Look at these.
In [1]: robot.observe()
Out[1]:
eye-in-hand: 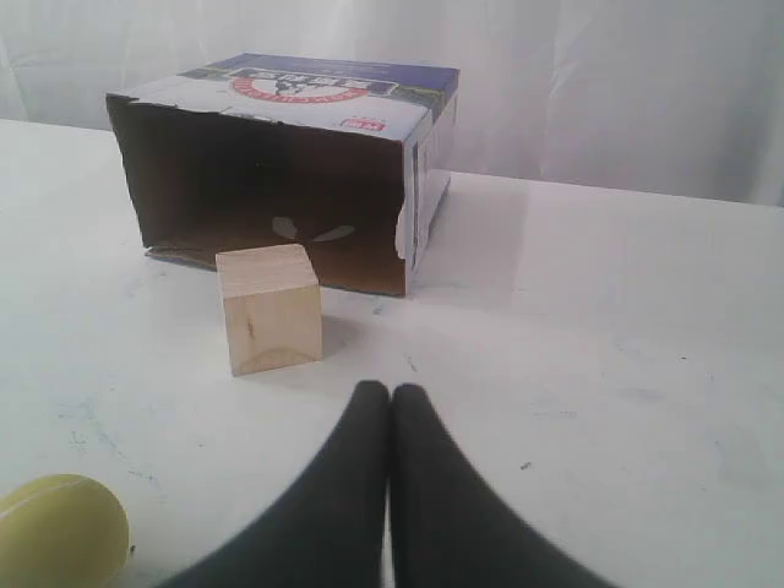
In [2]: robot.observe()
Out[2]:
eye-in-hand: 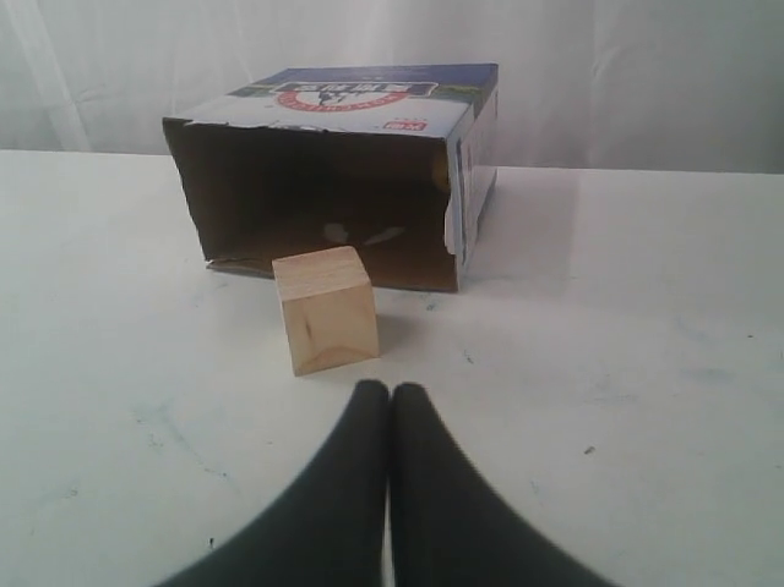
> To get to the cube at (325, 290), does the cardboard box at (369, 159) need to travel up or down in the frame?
down
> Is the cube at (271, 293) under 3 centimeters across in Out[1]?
no
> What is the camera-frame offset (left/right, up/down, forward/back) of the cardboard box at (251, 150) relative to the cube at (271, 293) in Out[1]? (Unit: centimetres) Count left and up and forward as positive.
[3.1, 10.5, 8.4]
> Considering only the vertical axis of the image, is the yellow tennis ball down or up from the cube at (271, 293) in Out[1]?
down
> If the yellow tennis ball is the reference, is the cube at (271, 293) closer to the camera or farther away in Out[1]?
farther
